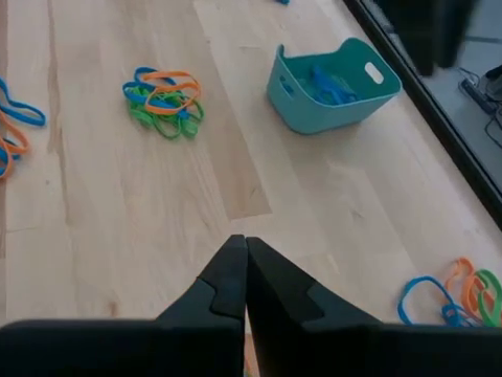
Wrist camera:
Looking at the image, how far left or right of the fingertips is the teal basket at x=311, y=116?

Right 93 mm

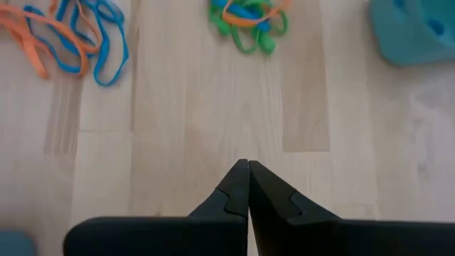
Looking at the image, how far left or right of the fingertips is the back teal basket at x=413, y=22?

Right 146 mm

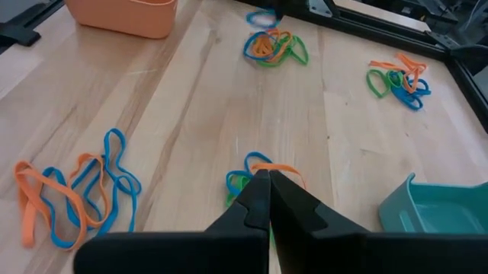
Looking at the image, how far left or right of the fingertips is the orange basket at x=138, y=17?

Left 157 mm

